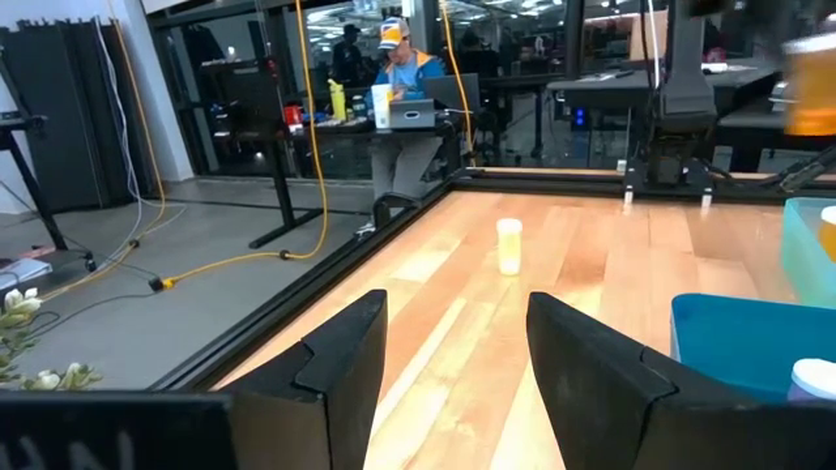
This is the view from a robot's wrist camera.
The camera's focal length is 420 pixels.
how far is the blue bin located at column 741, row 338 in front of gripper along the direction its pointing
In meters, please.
0.156 m
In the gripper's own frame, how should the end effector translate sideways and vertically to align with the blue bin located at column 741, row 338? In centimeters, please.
right by 21.3 cm; down by 11.0 cm
